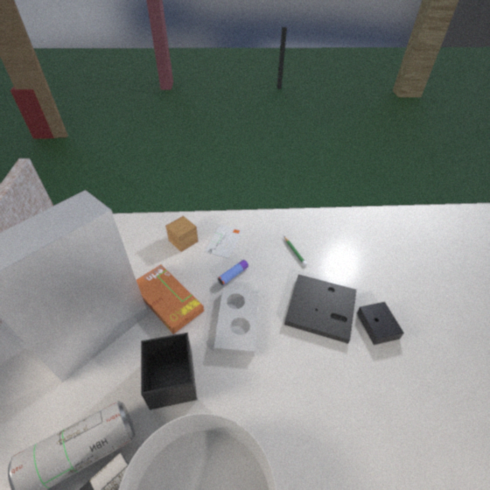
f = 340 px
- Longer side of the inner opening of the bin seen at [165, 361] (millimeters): 72mm
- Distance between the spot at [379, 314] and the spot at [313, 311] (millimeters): 109mm
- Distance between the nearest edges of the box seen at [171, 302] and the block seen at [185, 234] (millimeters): 56mm
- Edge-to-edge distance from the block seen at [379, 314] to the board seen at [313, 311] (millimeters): 7mm
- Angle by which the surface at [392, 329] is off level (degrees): 0°
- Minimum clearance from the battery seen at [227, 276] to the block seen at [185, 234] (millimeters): 107mm
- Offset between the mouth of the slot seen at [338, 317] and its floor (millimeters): 6mm
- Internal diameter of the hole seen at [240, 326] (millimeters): 33mm
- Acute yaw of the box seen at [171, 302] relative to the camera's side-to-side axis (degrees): 46°
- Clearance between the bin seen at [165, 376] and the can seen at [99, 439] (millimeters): 26mm
